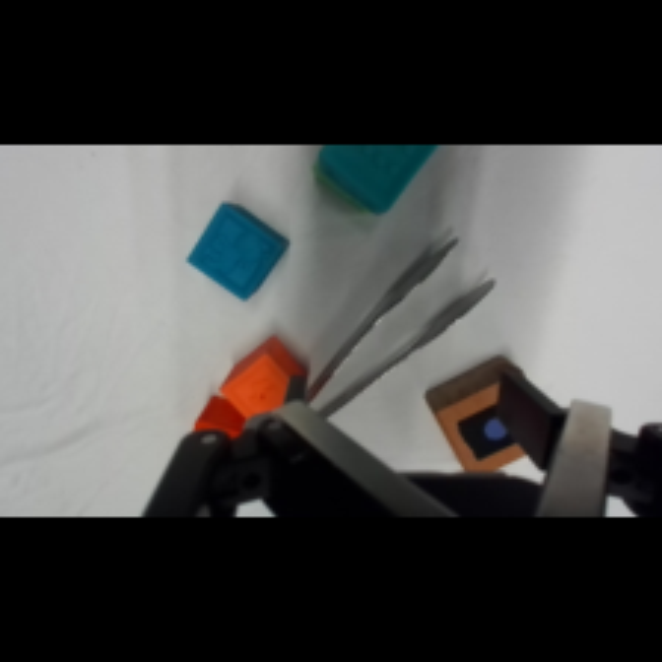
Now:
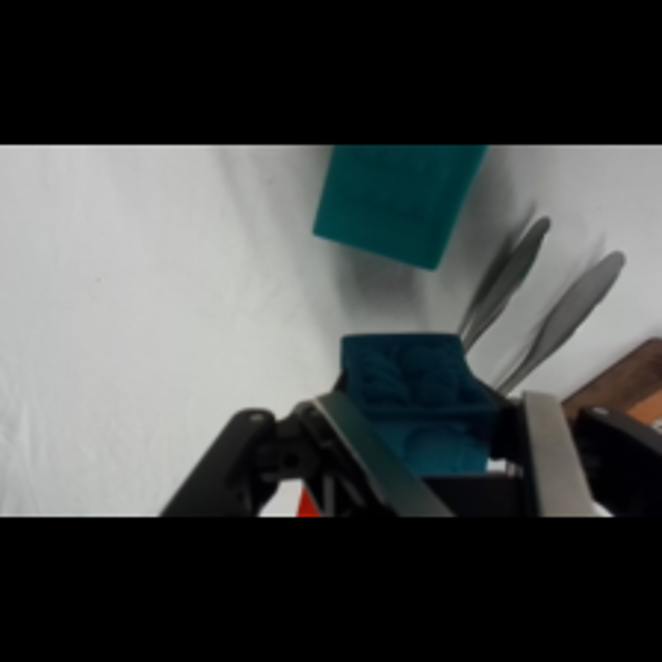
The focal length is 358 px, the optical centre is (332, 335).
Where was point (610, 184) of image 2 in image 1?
[498, 235]
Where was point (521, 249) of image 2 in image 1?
[434, 256]
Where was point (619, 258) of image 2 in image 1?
[490, 283]
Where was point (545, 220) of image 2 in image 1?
[455, 239]
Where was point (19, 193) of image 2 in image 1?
out of view
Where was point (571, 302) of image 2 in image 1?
[456, 310]
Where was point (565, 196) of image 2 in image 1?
[471, 232]
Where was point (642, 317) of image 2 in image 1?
[496, 337]
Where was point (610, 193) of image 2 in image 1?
[497, 241]
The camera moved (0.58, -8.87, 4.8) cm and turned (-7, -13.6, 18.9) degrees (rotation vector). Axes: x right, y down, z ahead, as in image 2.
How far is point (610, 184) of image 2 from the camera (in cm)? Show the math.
Match in image 1: (498, 235)
Lens distortion: small
Without the rotation = (498, 235) rotated by (7, 13.6, -18.9) degrees = (567, 92)
Shift in y = 92 - 184 = -92 px
Pixels from centre = 92 - 335 = -243 px
Depth = (focal length * move down - pixels from centre * move ahead) / shift = (358 * (-8.87) - (-243) * 4.8) / (-92) = (-3175.46 - (-1166.4)) / (-92) = -2009.06 / (-92) = 21.8 cm
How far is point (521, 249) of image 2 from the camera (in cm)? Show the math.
Match in image 1: (434, 256)
Lens distortion: small
Without the rotation = (434, 256) rotated by (7, 13.6, -18.9) degrees = (495, 151)
Shift in y = 151 - 249 = -98 px
Pixels from centre = 151 - 335 = -184 px
Depth = (focal length * move down - pixels from centre * move ahead) / shift = (358 * (-8.87) - (-184) * 4.8) / (-98) = (-3175.46 - (-883.2)) / (-98) = -2292.26 / (-98) = 23.4 cm
